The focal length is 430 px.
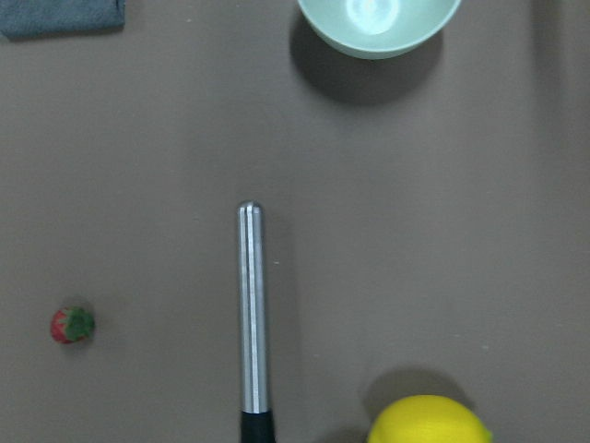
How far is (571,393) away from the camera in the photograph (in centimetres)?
35.3

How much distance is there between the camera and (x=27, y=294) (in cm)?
38.4

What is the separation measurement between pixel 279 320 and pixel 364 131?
0.181 metres

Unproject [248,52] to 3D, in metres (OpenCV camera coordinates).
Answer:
(-0.043, -0.152, 0.385)

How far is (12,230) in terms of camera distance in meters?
0.388

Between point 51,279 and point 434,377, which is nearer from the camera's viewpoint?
point 434,377

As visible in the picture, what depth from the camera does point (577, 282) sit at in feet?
1.174

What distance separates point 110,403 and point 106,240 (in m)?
0.143

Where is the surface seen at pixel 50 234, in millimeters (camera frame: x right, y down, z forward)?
(-223, 13, 386)

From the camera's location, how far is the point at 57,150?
1.281 feet

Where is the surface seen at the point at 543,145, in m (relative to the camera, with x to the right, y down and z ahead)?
(0.212, -0.064, 0.366)

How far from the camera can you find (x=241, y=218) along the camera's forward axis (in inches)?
14.30

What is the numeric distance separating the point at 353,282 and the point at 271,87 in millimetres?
188

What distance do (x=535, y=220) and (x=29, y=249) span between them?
0.447 m

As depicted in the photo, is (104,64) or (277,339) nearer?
(277,339)

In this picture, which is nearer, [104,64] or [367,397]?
[367,397]

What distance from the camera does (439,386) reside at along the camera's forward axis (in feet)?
1.178

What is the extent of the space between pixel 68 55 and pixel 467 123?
368 mm

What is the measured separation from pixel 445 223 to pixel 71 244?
332 mm

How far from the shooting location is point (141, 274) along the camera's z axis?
0.379 metres

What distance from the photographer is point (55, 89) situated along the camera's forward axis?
0.394m
